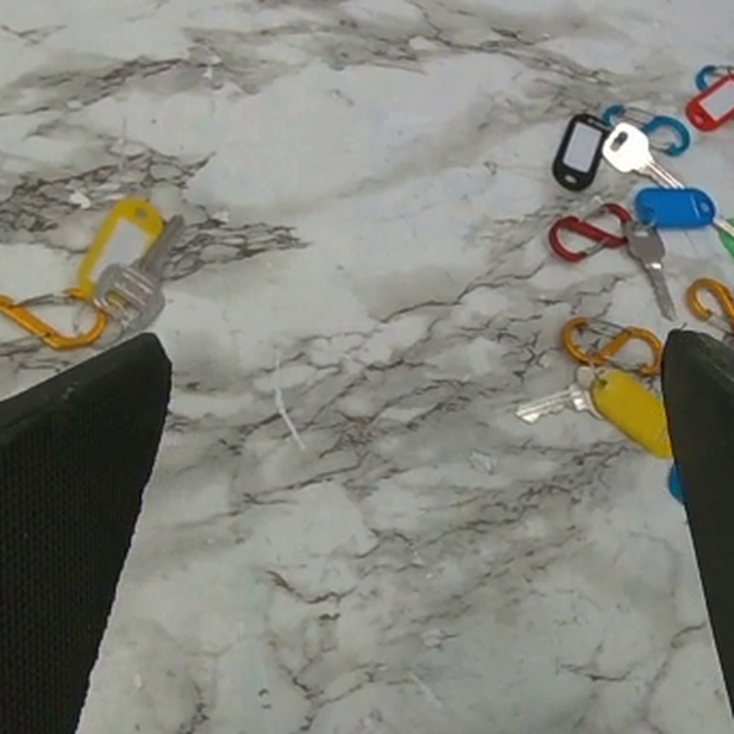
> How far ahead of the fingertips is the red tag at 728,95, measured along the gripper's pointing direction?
295 millimeters
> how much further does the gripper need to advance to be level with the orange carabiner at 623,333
134 millimeters
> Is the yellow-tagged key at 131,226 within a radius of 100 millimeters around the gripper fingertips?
No
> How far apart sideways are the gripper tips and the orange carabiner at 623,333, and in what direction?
84 millimeters to the right
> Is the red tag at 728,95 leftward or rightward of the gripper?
Right
